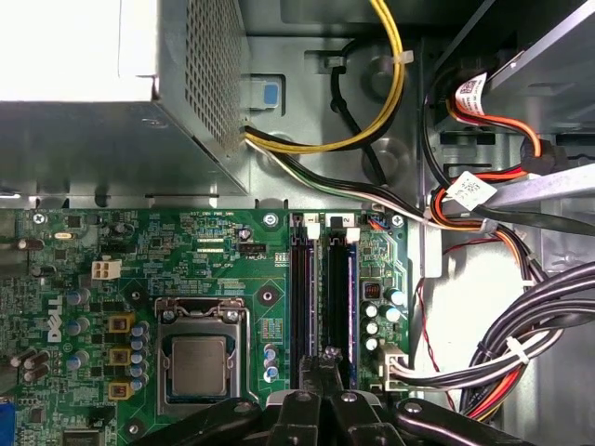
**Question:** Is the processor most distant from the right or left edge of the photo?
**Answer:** right

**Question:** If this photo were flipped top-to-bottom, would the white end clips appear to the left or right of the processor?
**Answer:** right

